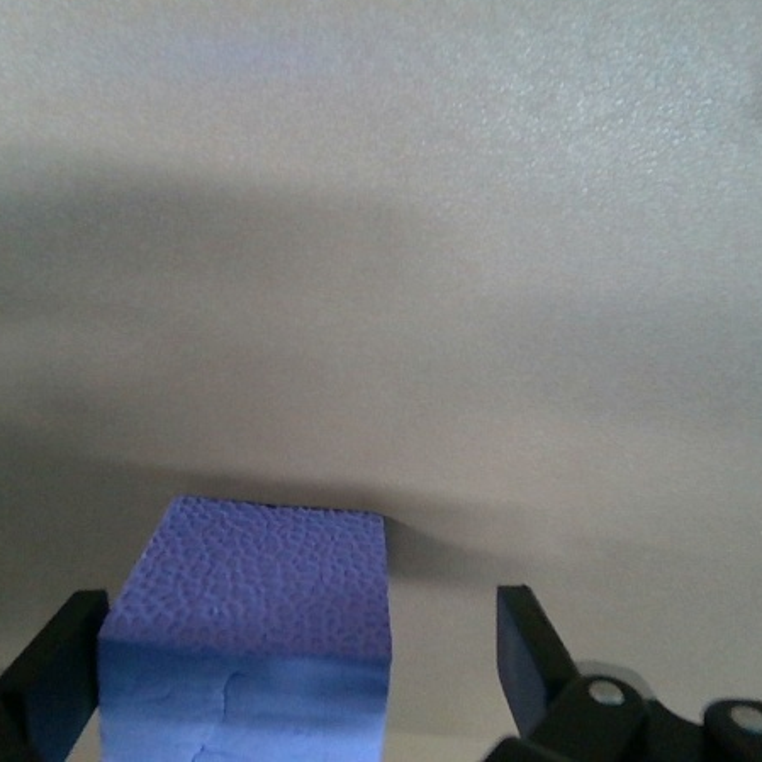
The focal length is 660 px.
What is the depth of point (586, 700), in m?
0.103
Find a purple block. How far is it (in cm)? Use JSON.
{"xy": [245, 638], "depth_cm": 13.2}
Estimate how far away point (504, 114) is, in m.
0.154
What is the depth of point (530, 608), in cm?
13.6
